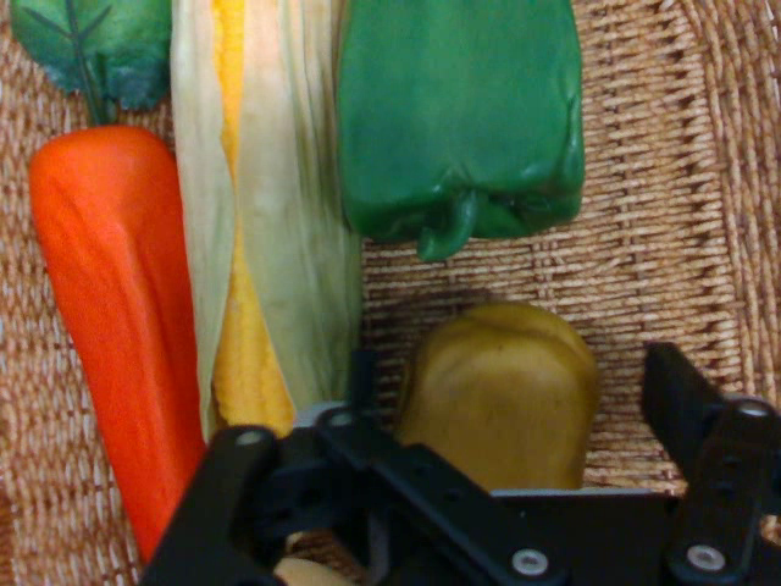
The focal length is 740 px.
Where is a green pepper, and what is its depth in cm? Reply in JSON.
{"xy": [458, 116], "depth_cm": 17.8}
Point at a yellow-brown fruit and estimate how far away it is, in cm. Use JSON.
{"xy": [502, 390], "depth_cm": 18.7}
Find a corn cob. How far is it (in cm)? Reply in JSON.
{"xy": [264, 243], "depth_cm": 19.7}
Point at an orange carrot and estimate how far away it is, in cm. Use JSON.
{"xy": [110, 318], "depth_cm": 20.7}
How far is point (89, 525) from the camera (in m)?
0.223
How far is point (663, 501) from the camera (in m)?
0.117
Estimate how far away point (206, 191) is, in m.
0.200
